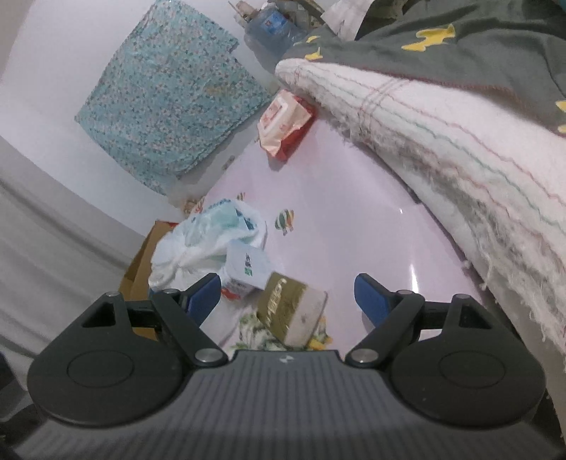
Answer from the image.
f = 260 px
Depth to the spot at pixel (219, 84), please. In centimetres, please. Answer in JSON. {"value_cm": 163.1}
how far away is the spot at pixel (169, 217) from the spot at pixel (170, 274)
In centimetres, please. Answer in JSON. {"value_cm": 190.9}
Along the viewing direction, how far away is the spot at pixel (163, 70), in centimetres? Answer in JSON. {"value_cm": 147.8}
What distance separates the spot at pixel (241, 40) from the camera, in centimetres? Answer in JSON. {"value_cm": 146.4}
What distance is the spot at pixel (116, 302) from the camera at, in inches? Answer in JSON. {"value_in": 2.9}
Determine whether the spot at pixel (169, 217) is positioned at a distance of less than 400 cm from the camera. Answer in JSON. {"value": true}
